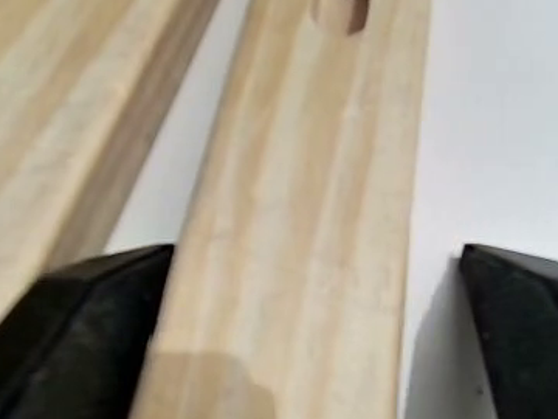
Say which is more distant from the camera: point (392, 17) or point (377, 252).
Point (392, 17)
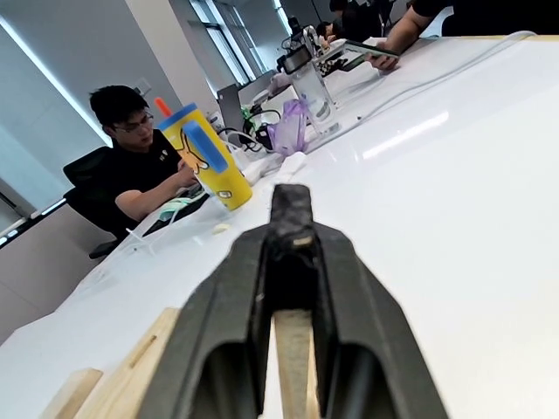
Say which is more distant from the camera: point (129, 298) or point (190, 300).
Point (129, 298)
